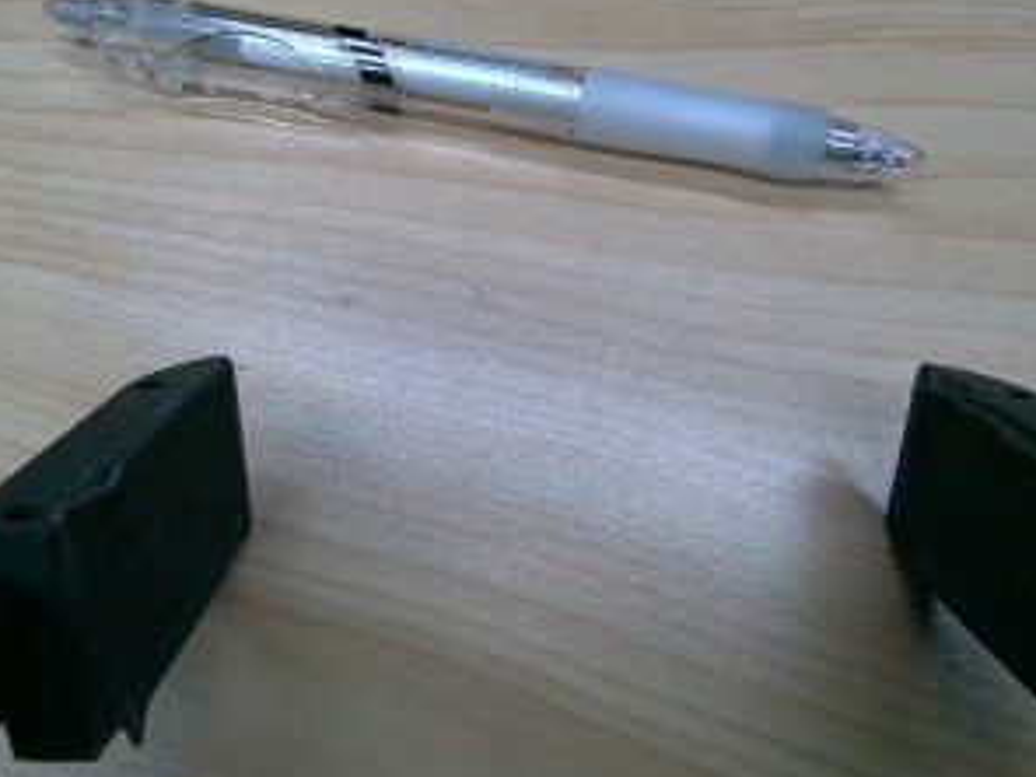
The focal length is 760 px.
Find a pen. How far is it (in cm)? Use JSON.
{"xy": [481, 89], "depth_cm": 12.2}
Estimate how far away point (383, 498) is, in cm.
10.1
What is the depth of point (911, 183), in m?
0.125
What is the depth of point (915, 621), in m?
0.094
